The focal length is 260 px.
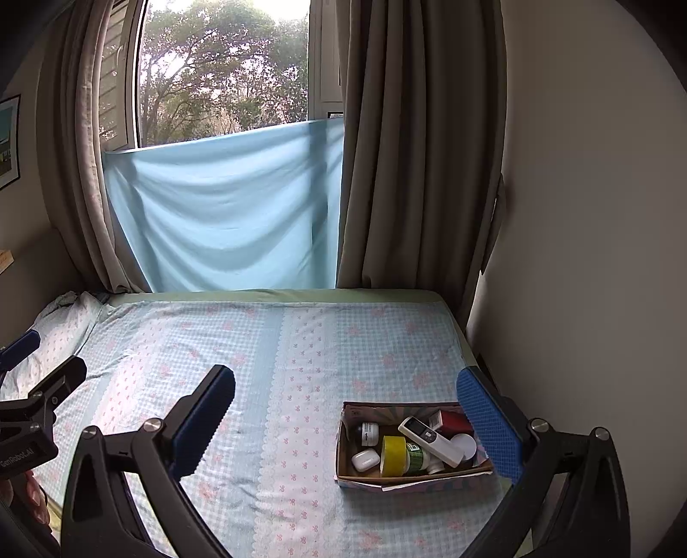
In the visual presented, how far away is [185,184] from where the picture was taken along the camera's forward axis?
0.94 metres

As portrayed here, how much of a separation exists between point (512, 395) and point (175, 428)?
91.6cm

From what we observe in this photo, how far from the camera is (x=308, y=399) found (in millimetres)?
610

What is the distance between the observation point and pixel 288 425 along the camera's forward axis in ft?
1.81

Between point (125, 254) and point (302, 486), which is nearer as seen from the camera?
point (302, 486)

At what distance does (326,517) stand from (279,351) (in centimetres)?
47.0

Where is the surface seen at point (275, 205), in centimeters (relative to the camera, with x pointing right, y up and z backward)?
(-28.2, 35.6, -102.9)

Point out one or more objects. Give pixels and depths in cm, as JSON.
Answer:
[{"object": "yellow tape roll", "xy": [393, 455], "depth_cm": 42.6}, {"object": "patterned cardboard box", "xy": [344, 434], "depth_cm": 47.9}, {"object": "checked blue bedsheet", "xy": [301, 365], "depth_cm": 69.4}]

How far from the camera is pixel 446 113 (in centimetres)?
63.4

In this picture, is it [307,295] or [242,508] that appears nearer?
[242,508]

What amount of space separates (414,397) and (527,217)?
623 mm

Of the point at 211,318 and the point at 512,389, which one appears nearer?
the point at 512,389

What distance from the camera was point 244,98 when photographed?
80.0cm

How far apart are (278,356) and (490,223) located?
0.83 metres

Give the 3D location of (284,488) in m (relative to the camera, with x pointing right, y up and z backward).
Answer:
(-0.124, -0.406, -0.426)

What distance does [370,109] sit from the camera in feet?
2.16

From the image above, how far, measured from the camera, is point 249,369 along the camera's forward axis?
0.67m

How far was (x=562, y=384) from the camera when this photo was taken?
471mm
